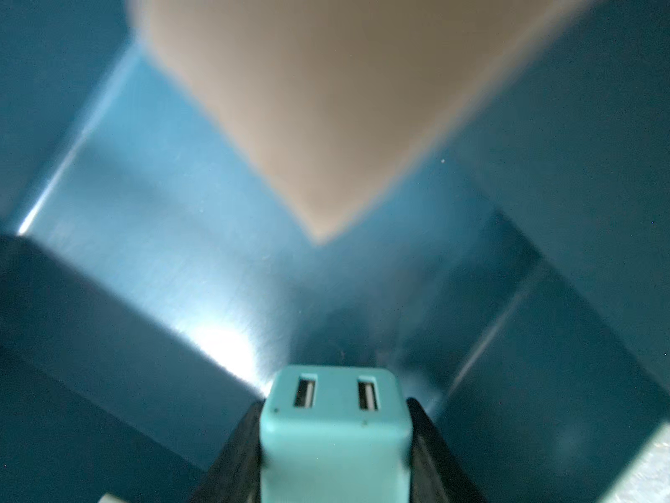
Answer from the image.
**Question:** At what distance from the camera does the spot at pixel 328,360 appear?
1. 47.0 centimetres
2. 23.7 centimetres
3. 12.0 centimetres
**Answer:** 3

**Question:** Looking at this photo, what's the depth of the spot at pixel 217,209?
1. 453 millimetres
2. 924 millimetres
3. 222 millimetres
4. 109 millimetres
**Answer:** 4

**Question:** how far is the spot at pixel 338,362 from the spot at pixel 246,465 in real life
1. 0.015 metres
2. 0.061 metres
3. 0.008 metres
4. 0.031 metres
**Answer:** 2

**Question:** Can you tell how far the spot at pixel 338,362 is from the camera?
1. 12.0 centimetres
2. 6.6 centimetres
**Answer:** 1

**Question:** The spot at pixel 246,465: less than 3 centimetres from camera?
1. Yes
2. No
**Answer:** 2

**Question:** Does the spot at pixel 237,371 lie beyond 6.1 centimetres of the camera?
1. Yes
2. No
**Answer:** 1

